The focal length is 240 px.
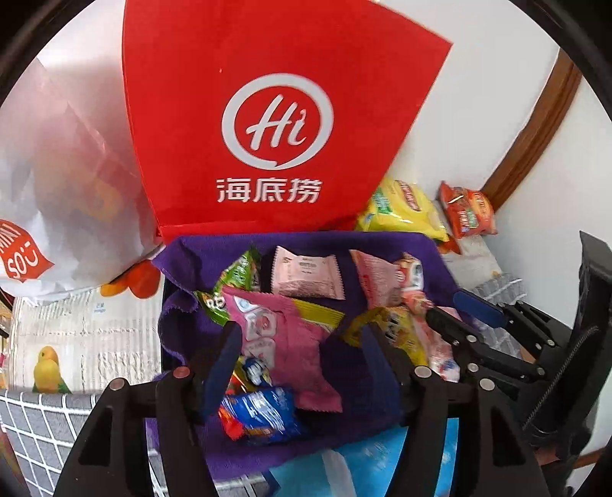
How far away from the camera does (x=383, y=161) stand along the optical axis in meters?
0.197

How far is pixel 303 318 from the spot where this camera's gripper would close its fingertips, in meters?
0.051

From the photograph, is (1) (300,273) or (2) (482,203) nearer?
(1) (300,273)

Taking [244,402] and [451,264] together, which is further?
[451,264]

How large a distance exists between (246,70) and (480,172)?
0.557 metres

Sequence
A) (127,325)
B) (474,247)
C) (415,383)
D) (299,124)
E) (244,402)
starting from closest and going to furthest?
(415,383) → (244,402) → (299,124) → (127,325) → (474,247)

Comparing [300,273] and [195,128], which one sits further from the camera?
[300,273]

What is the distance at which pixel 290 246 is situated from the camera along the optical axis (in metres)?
0.255

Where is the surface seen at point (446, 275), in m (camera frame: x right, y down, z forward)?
(0.195, 0.014, 0.275)

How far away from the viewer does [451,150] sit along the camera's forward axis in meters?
0.340

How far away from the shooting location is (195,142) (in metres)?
0.145

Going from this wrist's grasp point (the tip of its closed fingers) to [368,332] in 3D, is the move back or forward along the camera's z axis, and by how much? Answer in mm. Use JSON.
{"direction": "back", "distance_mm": 25}

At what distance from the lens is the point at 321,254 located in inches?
10.62

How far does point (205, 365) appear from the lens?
79 millimetres

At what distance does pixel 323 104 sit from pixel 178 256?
185mm

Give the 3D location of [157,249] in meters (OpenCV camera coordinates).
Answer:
(-0.175, -0.020, 0.246)

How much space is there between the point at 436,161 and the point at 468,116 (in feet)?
0.383

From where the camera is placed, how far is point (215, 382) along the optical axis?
7.8 cm

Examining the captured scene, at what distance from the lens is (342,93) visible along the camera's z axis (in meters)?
0.136

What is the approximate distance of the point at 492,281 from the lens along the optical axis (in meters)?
0.330

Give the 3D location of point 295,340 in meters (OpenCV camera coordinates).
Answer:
(-0.004, 0.049, 0.147)

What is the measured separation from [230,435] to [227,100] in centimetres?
24.7

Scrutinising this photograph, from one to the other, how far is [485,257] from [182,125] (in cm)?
54.9

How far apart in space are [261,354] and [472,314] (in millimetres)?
181

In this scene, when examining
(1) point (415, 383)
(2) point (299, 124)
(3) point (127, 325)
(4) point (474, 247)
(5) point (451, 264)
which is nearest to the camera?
(1) point (415, 383)

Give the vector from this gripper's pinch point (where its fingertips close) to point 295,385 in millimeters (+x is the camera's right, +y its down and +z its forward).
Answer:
(-4, 44, 10)

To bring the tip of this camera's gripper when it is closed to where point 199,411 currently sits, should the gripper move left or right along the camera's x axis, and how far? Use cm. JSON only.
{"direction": "left", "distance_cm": 3.3}
